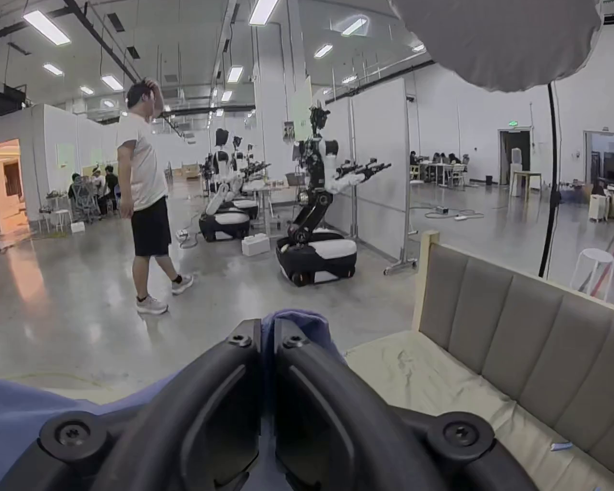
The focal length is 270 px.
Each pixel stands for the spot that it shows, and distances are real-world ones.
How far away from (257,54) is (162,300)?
5.468 meters

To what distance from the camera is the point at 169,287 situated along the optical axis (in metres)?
2.336

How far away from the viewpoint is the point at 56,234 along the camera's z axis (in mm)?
3947

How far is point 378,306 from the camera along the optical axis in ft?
6.726

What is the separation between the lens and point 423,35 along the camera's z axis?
2.536 feet

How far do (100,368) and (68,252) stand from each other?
122.61 inches

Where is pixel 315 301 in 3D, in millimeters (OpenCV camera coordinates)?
(70, 447, 2152)

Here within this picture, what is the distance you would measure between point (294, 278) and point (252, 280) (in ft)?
1.391

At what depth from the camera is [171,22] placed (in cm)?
469.6

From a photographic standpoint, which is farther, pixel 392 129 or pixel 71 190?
pixel 71 190

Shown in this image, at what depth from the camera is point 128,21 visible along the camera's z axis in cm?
414.6

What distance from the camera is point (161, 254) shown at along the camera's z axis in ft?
6.089

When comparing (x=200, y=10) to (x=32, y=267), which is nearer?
(x=32, y=267)

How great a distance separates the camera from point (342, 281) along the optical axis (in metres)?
2.491

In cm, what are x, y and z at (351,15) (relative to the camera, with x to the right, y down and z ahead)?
(150.0, -621.1, 569.9)

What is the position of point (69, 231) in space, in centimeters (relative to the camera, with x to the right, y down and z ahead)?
(-475.6, -12.7, 412.2)

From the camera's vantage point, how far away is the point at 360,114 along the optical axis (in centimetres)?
280.4

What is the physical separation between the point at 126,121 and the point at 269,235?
2.438 metres

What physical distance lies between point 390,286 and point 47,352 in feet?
8.951

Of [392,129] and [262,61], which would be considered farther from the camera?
[262,61]

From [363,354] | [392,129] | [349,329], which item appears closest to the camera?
[363,354]

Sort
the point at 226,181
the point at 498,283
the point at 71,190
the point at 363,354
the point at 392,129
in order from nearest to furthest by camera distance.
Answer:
the point at 498,283
the point at 363,354
the point at 392,129
the point at 226,181
the point at 71,190

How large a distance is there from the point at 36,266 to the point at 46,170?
355.1 cm
